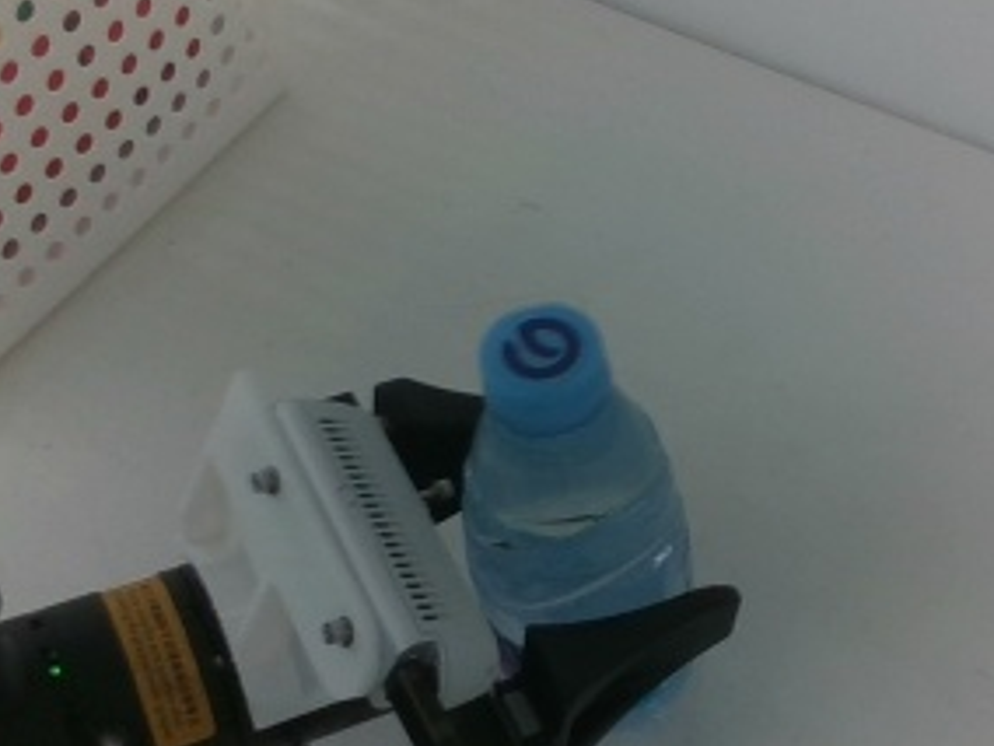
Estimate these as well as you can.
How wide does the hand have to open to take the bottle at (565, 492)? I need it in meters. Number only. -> 0.053
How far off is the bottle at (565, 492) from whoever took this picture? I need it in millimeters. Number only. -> 400
